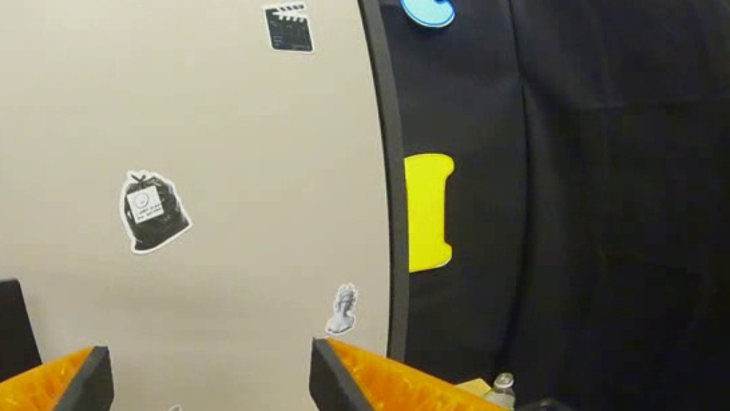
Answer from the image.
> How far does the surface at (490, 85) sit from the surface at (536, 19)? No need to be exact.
263 mm
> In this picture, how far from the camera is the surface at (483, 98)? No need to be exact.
1100 mm
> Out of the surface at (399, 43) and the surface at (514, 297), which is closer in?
the surface at (399, 43)
